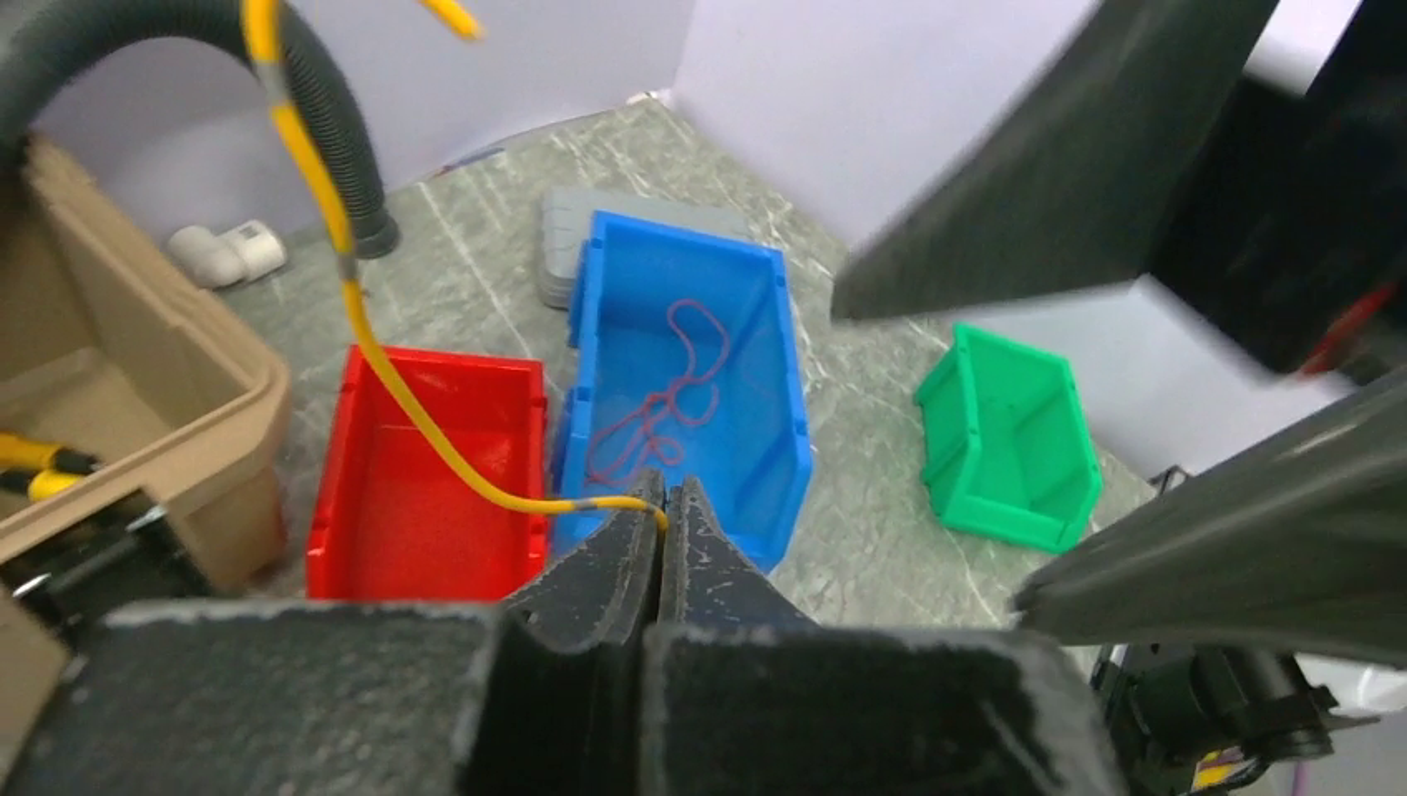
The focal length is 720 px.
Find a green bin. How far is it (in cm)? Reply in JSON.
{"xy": [1012, 481], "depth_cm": 65.4}
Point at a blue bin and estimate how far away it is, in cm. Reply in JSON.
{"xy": [657, 266], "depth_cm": 56.4}
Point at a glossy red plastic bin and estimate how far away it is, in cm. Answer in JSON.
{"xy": [412, 539], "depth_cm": 45.9}
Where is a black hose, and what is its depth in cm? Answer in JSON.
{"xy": [60, 33], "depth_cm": 32.2}
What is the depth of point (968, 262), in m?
0.144
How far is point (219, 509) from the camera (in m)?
0.333
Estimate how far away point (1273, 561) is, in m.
0.085
